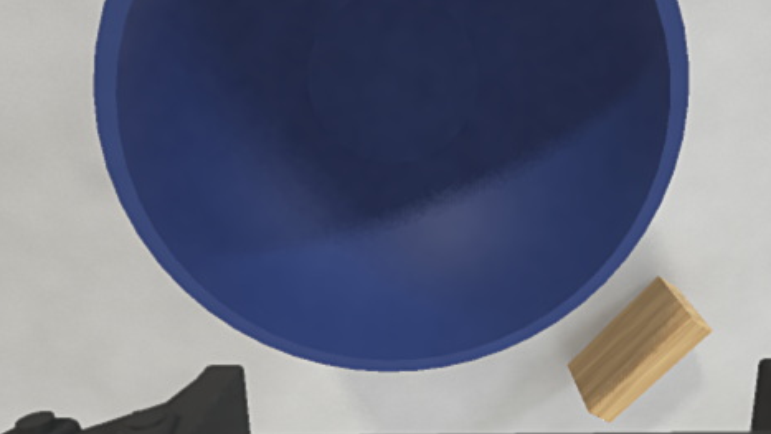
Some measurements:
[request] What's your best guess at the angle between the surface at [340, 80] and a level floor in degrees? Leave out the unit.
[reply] 0
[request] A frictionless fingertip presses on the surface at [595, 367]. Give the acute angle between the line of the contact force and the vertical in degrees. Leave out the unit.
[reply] 90
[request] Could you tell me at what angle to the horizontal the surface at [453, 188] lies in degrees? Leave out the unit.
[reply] 39
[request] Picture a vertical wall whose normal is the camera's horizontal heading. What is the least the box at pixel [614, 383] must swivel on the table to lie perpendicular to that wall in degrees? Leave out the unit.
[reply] 37
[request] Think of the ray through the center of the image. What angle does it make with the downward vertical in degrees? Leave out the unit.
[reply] 27
